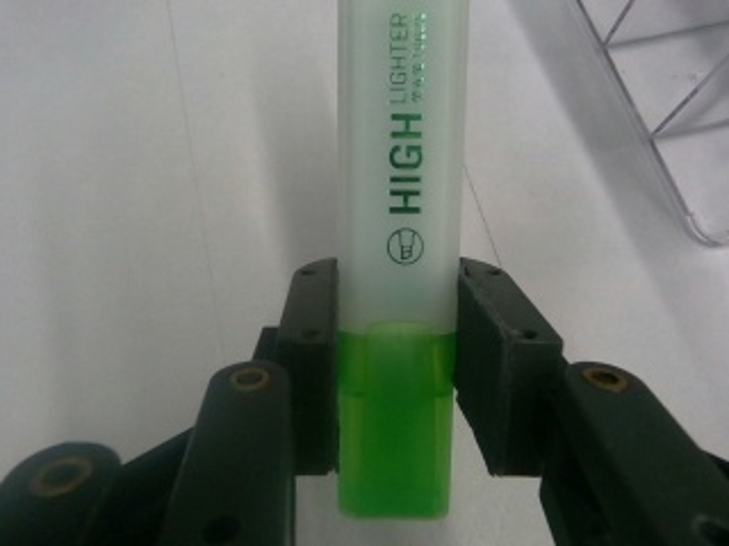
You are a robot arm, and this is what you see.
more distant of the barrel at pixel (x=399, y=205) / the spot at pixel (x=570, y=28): The spot at pixel (x=570, y=28)
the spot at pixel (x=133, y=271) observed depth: 15.9 centimeters
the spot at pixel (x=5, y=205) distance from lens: 16.6 centimeters
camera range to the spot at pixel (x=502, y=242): 16.3 centimeters
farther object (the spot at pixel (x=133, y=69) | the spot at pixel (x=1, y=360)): The spot at pixel (x=133, y=69)
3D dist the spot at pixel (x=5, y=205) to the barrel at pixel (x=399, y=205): 15.4 centimeters
